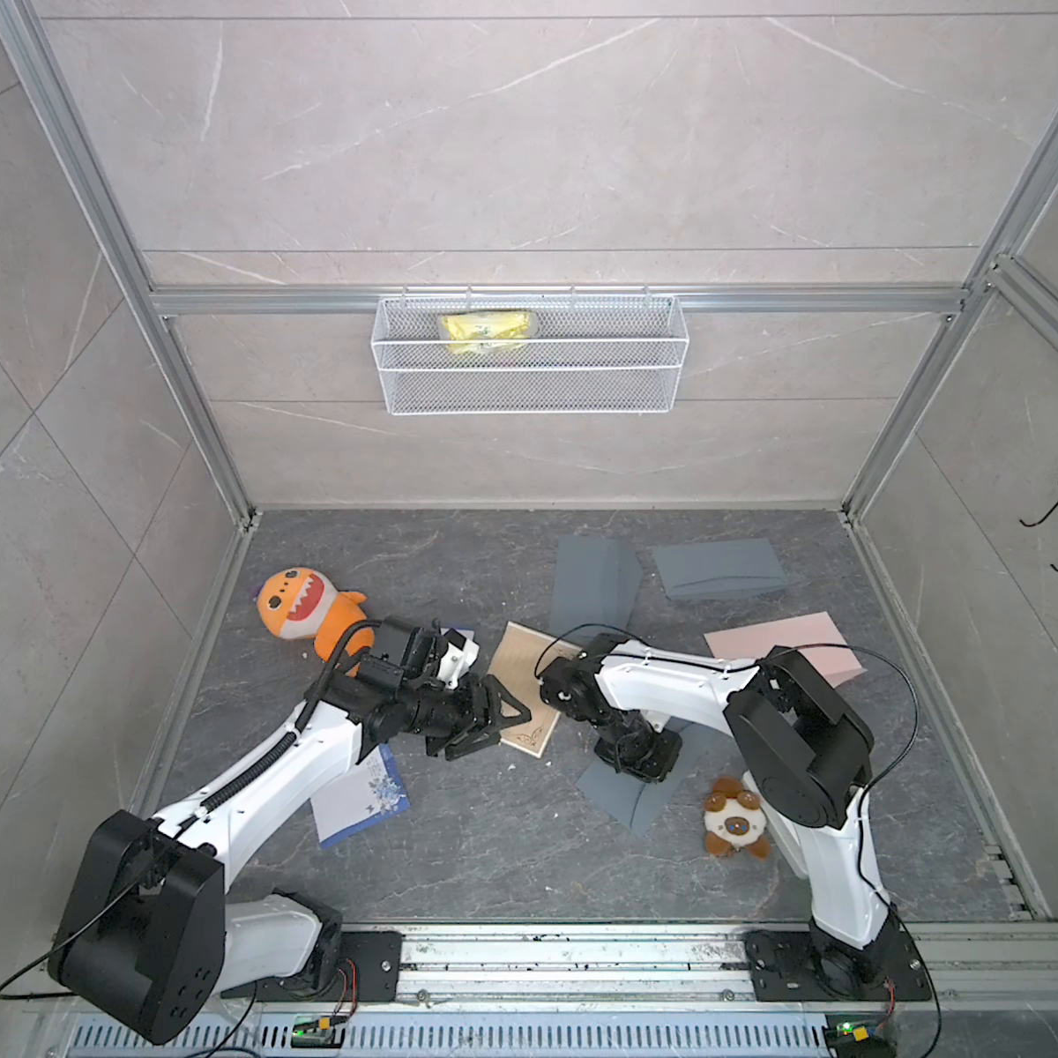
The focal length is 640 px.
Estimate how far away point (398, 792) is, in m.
0.88
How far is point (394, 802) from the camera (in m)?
0.87
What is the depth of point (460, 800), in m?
0.88
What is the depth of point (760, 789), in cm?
56.0
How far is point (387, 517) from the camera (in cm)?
122.6
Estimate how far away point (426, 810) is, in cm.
87.0
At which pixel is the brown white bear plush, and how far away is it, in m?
(736, 820), 0.829 m
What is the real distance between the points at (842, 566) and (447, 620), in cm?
70.9
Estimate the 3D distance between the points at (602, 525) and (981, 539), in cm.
59.1
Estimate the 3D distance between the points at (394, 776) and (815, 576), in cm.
78.6
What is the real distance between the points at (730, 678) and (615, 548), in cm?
61.2
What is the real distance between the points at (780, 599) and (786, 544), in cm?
13.4
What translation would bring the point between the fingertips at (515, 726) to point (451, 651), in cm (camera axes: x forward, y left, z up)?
-1.1, 7.8, 9.5
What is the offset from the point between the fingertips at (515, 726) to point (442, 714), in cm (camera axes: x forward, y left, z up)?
-8.9, 8.1, 3.6
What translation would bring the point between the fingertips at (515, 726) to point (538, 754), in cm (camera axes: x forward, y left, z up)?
11.5, -3.2, -6.8
